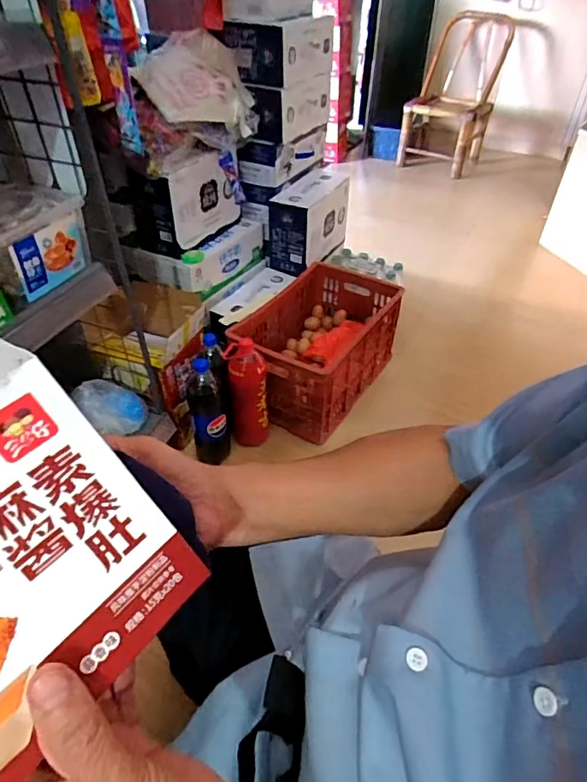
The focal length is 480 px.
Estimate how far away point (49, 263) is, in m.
0.782
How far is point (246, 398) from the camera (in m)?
1.138
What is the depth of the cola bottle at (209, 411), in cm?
112.6
